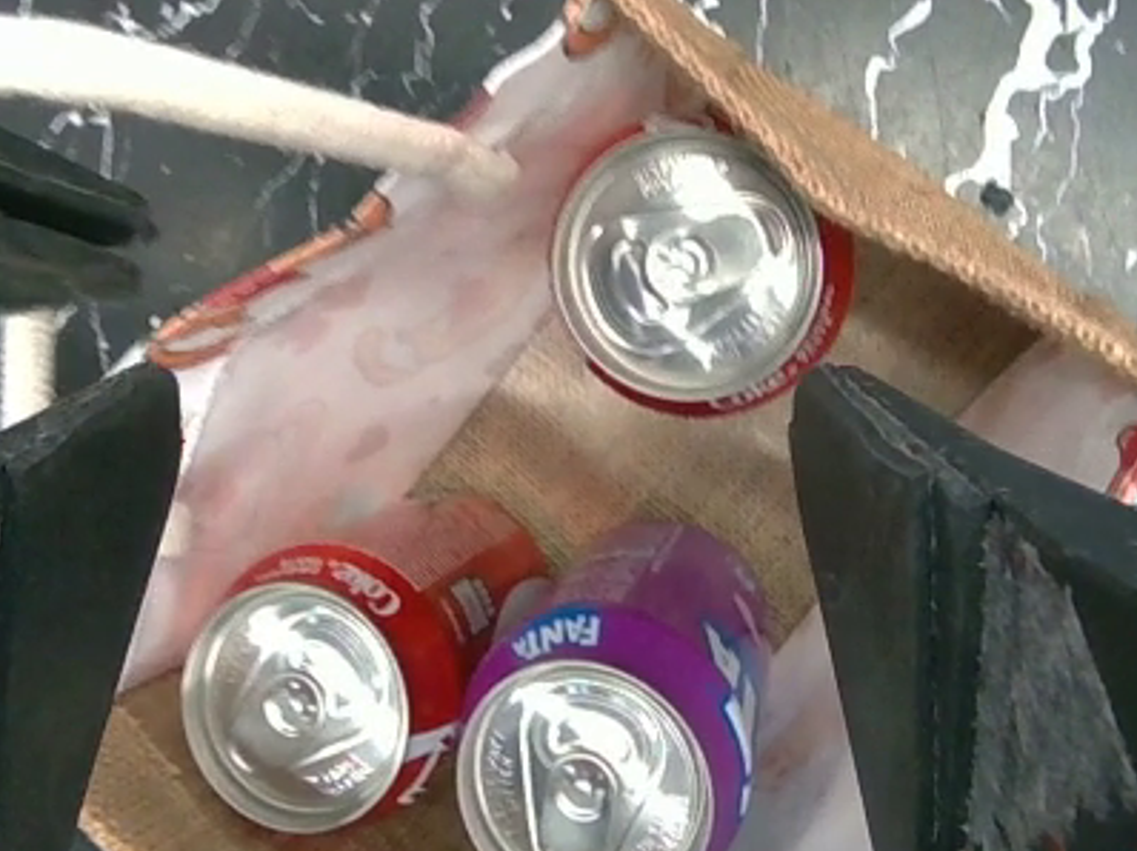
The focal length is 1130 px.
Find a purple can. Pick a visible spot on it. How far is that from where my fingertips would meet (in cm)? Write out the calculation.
Where the fingertips would meet: pixel (486, 385), depth ≈ 14.9 cm
Purple can: pixel (607, 763), depth ≈ 22.8 cm
Forward = object depth - fingertip depth = 22.8 - 14.9 = 7.9 cm
Right of the fingertips ≈ 2.0 cm
Down from the fingertips ≈ 8.6 cm
Total distance = √(forward² + right² + down²) = √(7.9² + 2.0² + 8.6²) = 11.8 cm
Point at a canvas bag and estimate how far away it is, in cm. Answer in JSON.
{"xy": [395, 361], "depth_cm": 30.2}
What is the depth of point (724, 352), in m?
0.22
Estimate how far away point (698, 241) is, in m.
0.22
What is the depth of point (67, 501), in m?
0.11
